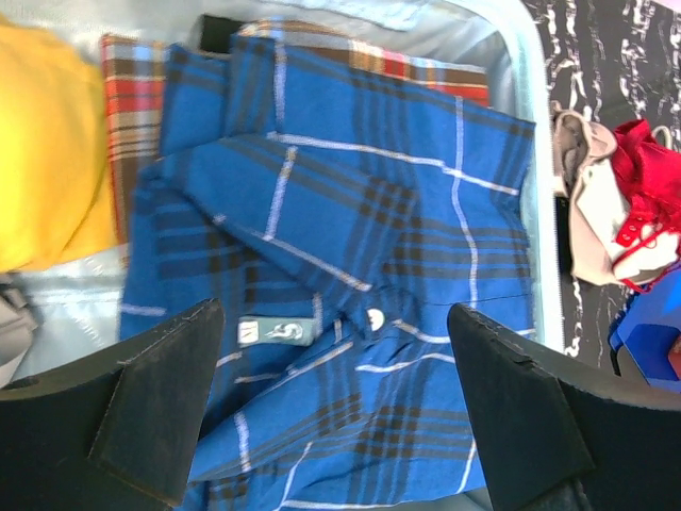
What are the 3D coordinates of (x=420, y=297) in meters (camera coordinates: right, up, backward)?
(0.044, -0.021, -0.234)

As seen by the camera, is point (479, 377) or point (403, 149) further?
point (403, 149)

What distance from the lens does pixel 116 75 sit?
0.698 ft

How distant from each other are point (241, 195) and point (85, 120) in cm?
13.2

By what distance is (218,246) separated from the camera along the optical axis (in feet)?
0.594

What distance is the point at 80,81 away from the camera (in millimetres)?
249

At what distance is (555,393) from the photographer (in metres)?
0.079

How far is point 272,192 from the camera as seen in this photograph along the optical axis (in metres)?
0.196

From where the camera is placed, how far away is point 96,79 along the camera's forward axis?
10.25 inches

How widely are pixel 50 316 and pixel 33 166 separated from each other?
0.109 m

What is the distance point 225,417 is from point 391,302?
103 mm

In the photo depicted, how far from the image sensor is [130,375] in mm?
82

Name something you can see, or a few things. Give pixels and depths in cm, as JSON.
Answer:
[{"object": "red plaid cloth", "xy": [134, 117], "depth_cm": 21.3}, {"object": "folded blue plaid shirt", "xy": [351, 265], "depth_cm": 21.5}, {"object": "yellow garment", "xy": [47, 149], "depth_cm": 22.3}]

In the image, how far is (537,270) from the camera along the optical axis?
29.6cm

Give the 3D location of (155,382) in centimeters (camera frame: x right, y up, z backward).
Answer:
(-4.2, -2.8, -9.3)

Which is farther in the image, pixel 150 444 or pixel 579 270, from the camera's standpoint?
pixel 579 270

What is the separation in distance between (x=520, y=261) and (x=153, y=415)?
0.255 metres

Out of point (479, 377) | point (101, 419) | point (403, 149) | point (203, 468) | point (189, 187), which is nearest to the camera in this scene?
point (101, 419)
